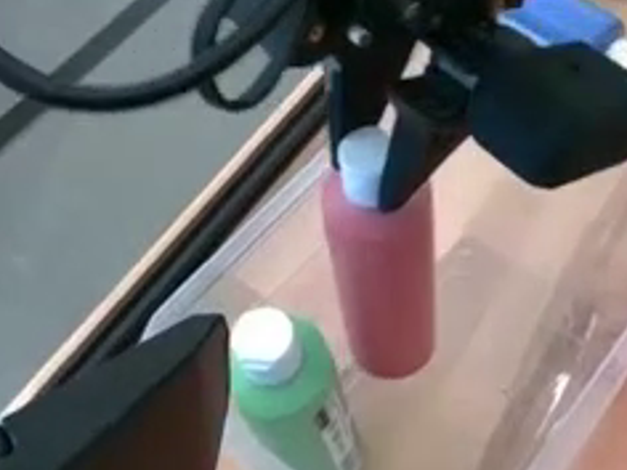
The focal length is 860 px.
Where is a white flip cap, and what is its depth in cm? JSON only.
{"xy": [264, 333], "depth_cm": 36.4}
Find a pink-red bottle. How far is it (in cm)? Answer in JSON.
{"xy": [375, 240], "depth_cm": 37.2}
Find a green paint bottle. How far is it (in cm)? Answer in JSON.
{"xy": [288, 396], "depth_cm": 37.0}
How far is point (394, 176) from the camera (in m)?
0.34
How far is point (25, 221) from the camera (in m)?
1.69
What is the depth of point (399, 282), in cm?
39.6
